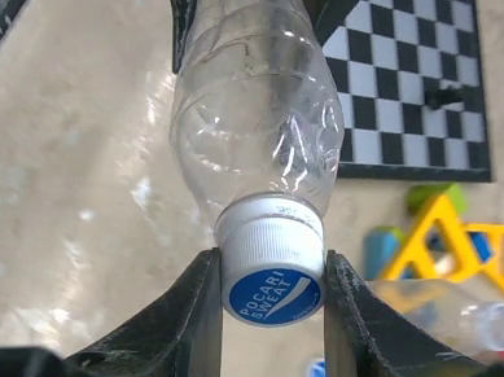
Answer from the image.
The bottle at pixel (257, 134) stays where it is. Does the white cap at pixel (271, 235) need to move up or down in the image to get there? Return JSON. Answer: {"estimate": "up"}
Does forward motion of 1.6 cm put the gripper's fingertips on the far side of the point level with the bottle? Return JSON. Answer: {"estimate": false}
